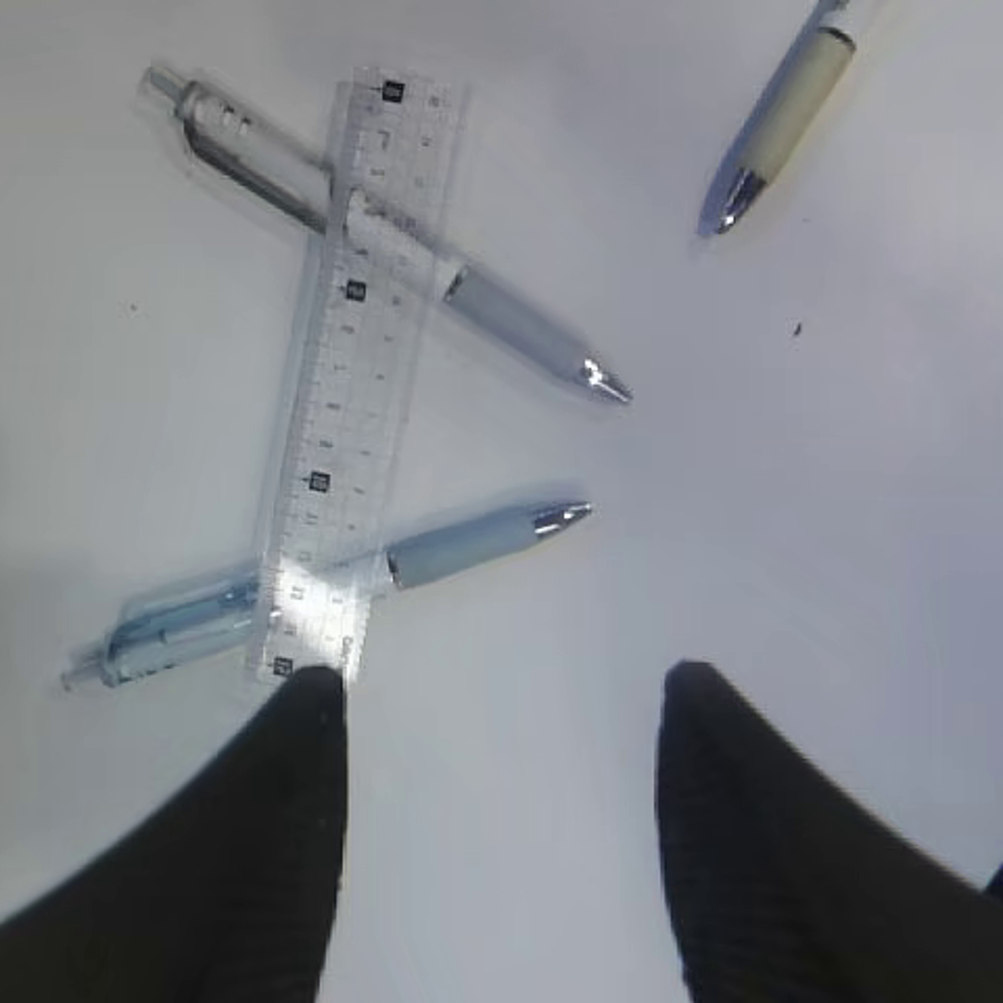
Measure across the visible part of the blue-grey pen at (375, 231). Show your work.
Real span ≈ 15.1 cm
Opposite edges: (145, 83), (632, 396)
Span in pixels = √((632 - 145)² + (396 - 83)²) = 579 px
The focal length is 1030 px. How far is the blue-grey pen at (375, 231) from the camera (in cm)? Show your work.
Distance = focal length × real span / span in pixels = 1030 × 15.1 / 579 = 26.9 cm
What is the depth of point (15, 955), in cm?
6.6
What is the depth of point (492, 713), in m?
0.28
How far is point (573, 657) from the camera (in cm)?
28.2
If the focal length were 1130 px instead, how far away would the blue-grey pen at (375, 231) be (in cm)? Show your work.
Distance = focal length × real span / span in pixels = 1130 × 15.1 / 579 = 29.5 cm
